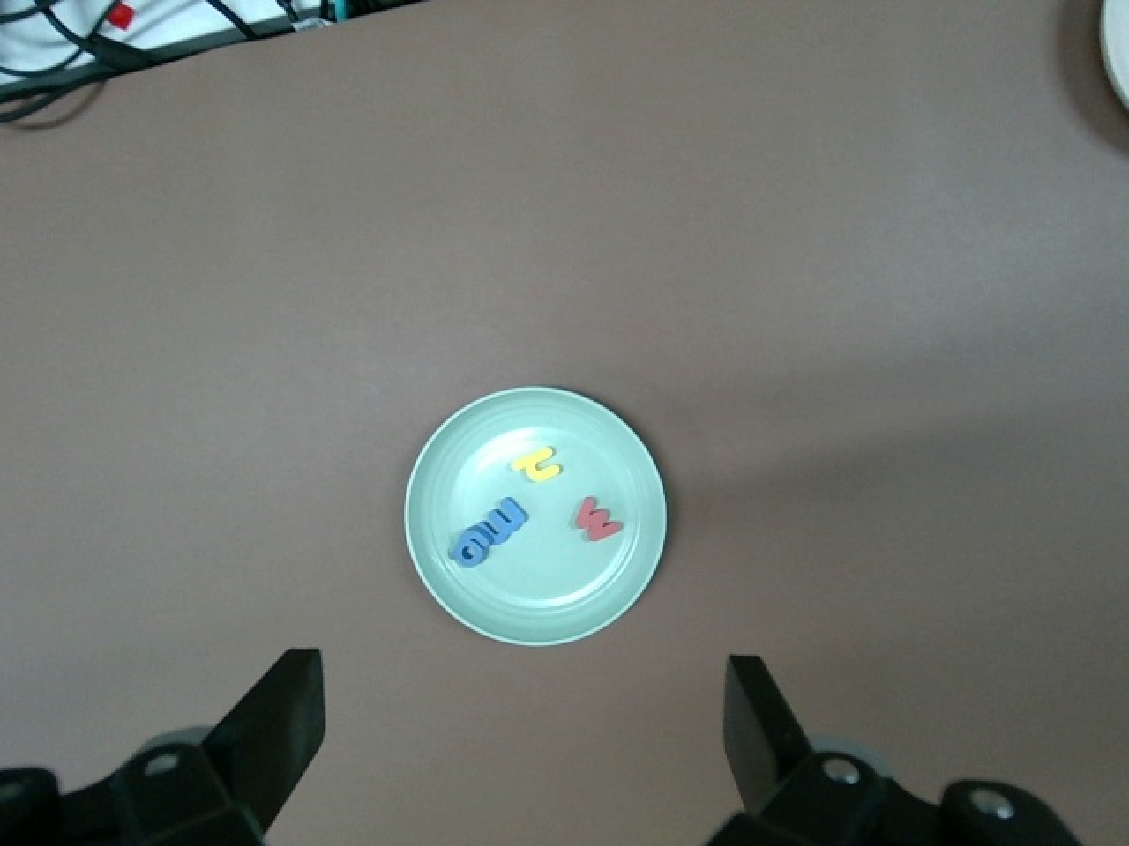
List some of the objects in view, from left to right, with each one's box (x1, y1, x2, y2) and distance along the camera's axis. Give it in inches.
1. mint green plate: [406, 388, 667, 645]; 21.4 in
2. blue letter: [450, 525, 490, 568]; 21.1 in
3. blue letter: [478, 497, 527, 545]; 21.2 in
4. yellow letter: [510, 446, 561, 483]; 21.2 in
5. red letter: [575, 497, 623, 541]; 21.2 in

